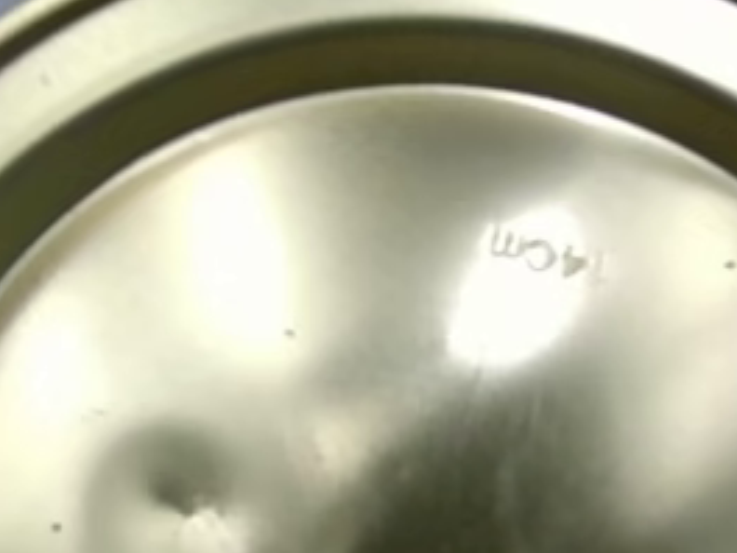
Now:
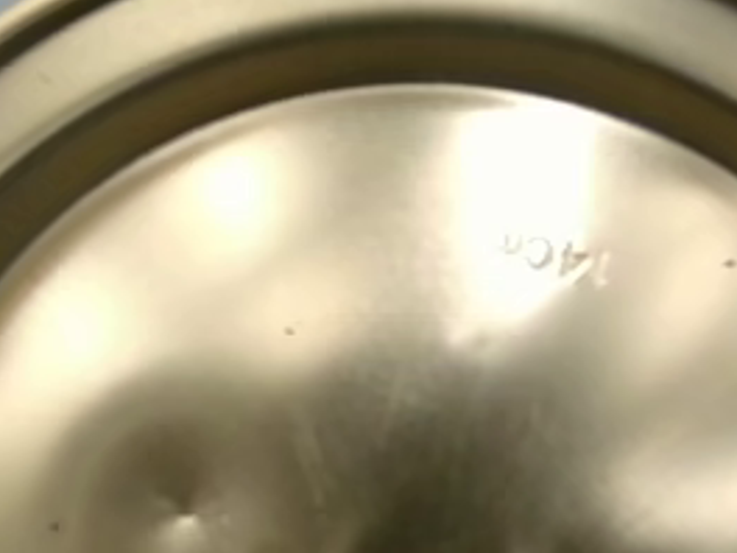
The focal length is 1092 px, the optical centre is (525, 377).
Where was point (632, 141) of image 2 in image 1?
moved
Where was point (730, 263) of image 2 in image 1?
moved
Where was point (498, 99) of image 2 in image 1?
moved
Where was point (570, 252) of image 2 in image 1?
moved
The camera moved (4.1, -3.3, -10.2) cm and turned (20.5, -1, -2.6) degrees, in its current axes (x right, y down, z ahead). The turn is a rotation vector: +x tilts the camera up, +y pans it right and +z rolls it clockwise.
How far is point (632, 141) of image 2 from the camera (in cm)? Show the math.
Same point in image 1: it moved, so can't triangulate
Estimated depth ≈ 14.6 cm
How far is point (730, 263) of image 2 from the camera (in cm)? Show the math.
Same point in image 1: it moved, so can't triangulate
Estimated depth ≈ 14.7 cm
